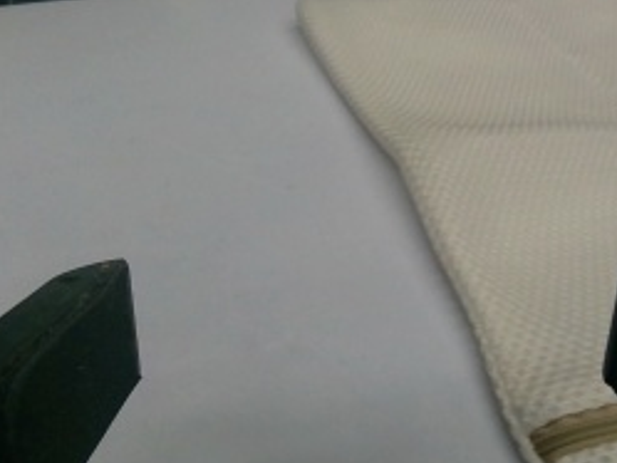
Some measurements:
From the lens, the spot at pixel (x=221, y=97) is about 11 in away.
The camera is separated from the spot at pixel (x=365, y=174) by 10 in.
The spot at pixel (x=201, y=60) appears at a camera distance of 12 in.
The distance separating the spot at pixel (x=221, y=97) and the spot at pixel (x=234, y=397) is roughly 7 in.
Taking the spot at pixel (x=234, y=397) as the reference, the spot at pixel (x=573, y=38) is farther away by 7 in.
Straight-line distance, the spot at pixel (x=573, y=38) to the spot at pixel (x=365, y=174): 8 in.
